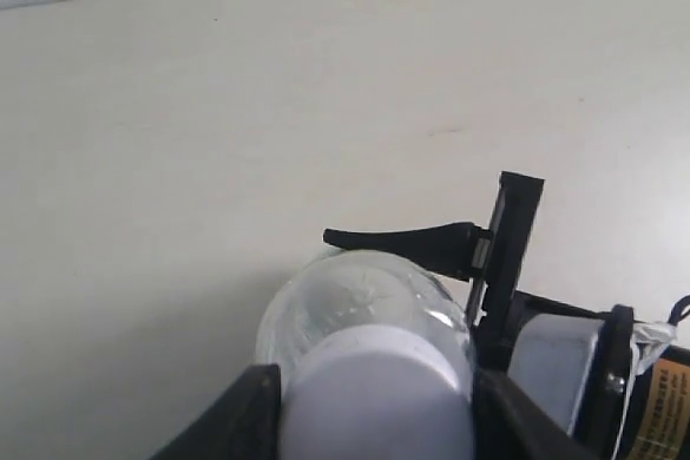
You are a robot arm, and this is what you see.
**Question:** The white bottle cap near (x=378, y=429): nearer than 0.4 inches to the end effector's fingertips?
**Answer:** no

